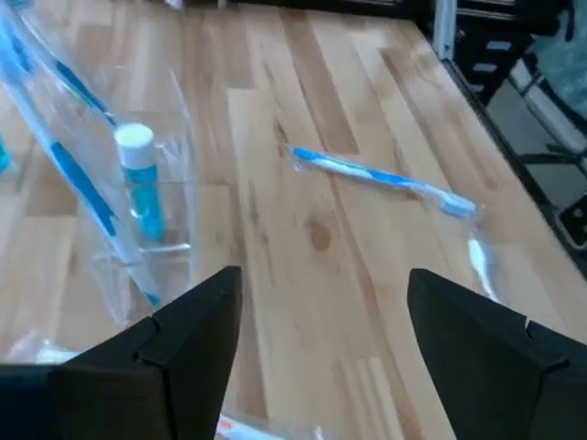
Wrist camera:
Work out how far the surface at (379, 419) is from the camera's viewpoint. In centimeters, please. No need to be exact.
approx. 26cm

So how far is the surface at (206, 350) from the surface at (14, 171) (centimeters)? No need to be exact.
approx. 34cm

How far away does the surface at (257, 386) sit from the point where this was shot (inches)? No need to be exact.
approx. 10in

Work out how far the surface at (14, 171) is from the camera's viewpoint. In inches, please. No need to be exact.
approx. 13in

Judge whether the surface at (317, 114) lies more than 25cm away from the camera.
yes

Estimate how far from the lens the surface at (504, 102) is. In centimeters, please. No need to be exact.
approx. 225cm

